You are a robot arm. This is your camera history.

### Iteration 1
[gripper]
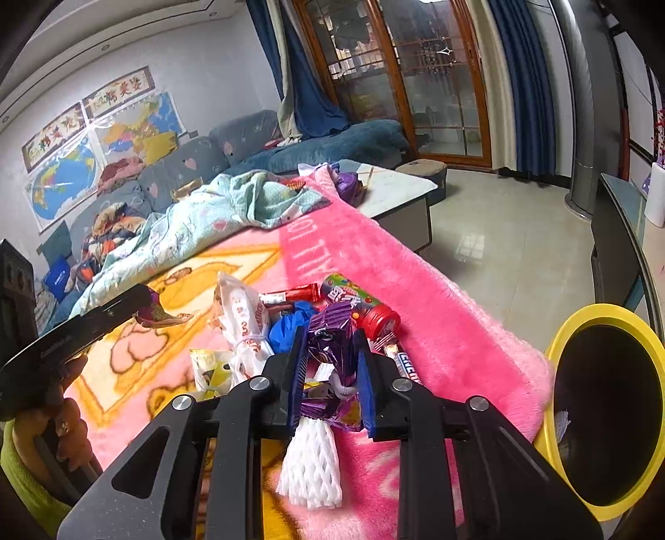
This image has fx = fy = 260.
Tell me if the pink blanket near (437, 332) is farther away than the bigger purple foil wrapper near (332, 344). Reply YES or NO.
YES
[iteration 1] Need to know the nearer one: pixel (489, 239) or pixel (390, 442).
pixel (390, 442)
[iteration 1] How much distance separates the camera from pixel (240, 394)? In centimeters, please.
7.0

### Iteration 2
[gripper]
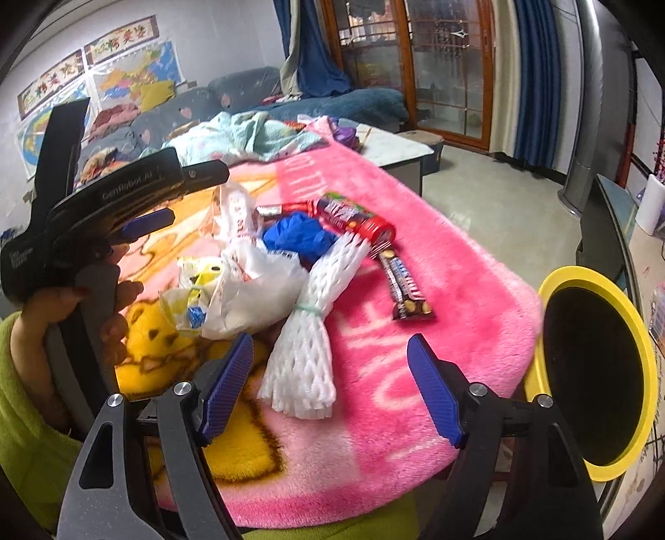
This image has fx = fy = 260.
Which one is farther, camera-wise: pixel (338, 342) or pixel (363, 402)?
pixel (338, 342)

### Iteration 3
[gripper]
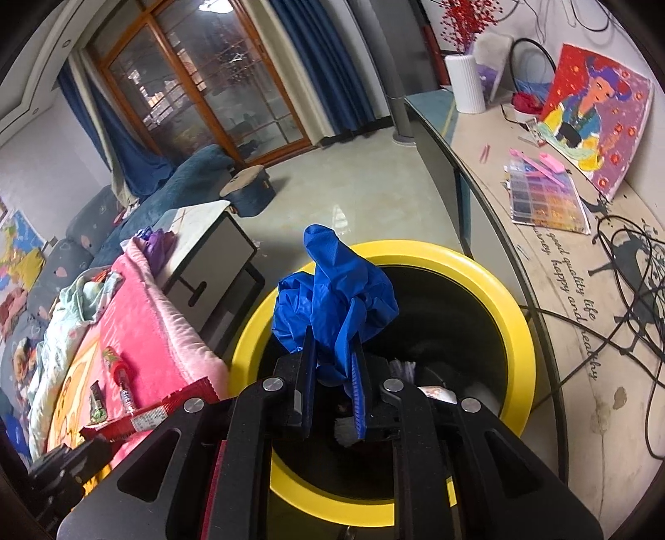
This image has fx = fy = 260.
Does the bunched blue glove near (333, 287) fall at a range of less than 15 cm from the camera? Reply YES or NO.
YES

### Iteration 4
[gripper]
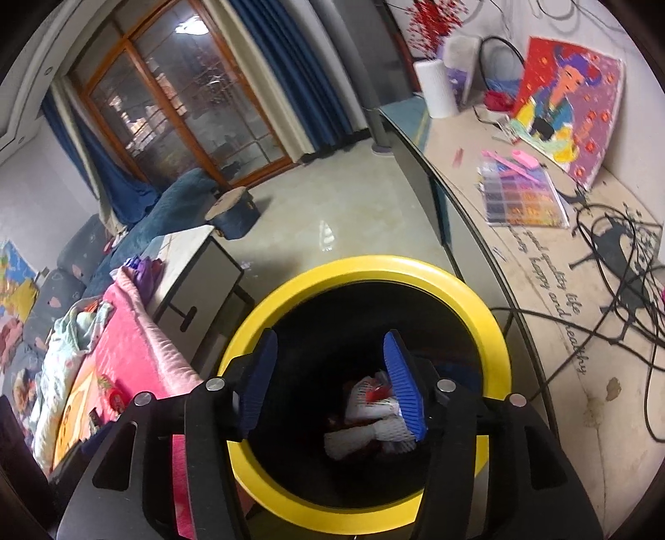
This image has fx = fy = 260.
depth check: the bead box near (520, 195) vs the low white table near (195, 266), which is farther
low white table
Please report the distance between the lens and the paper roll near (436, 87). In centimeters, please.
56.7
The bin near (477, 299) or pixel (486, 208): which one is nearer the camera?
bin near (477, 299)
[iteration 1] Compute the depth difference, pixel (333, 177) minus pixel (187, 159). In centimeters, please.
-139.7

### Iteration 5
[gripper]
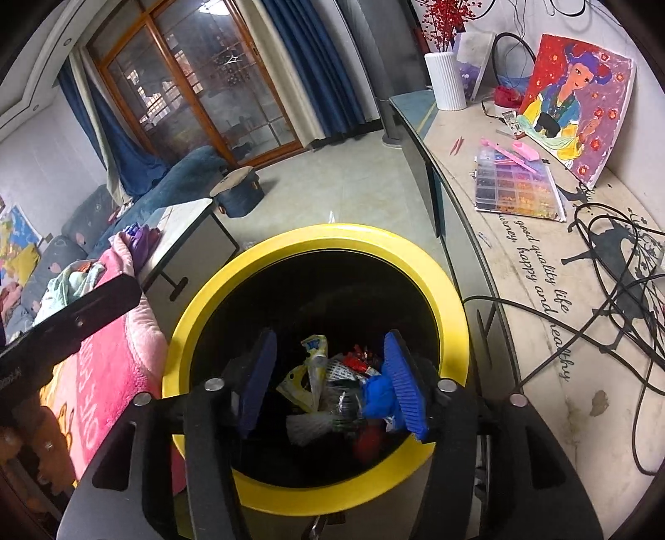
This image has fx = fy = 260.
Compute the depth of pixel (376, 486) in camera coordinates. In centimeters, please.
10.4
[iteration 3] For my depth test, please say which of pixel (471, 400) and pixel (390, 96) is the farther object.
pixel (390, 96)
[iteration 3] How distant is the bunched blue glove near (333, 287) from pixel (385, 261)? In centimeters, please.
17.2
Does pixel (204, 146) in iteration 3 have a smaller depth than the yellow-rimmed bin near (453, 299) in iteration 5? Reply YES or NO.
NO
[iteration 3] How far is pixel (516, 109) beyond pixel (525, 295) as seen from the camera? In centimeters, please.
19.2
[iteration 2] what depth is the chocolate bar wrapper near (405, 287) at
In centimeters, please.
18.2
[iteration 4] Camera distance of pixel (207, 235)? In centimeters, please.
82.2
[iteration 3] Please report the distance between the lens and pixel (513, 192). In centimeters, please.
31.7
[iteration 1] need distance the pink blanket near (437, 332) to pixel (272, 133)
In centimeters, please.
309.7
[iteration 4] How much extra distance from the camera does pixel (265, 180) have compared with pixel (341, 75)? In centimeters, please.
71.5
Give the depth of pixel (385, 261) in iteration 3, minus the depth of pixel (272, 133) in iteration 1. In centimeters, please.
-239.2
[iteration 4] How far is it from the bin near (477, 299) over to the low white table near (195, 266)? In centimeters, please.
86.5
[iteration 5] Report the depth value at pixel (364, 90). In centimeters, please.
155.2
